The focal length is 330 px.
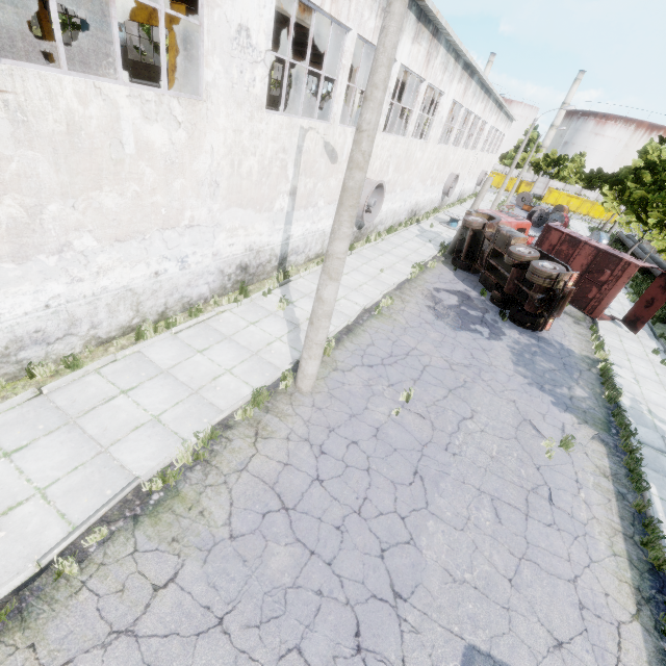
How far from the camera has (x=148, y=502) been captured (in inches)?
217

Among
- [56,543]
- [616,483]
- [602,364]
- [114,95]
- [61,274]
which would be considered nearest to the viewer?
[56,543]

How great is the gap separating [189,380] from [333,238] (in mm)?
4714

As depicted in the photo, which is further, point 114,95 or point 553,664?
point 114,95

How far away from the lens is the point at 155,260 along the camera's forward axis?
8305 mm

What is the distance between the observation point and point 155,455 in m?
6.12

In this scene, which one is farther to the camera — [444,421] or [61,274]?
[444,421]

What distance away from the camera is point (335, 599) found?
16.4 feet

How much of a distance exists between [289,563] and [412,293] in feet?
38.5

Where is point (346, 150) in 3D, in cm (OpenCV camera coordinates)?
(53, -738, 1346)

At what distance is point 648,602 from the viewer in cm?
603

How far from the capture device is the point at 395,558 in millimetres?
5664

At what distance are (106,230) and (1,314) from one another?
7.92 feet

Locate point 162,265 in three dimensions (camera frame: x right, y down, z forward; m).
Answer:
(-4.37, -1.72, 8.55)

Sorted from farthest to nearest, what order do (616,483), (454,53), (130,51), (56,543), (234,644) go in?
1. (130,51)
2. (454,53)
3. (616,483)
4. (56,543)
5. (234,644)

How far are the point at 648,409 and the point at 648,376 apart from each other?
9.72ft

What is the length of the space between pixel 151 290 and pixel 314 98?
38631 millimetres

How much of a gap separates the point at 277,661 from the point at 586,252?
21.1 meters

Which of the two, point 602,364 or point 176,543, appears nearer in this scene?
point 176,543

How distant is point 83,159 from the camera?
19.9 feet

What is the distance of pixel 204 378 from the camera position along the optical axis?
315 inches

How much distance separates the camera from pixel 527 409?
9.84 metres

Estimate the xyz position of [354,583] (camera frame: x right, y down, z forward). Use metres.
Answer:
(0.33, 3.93, 5.23)
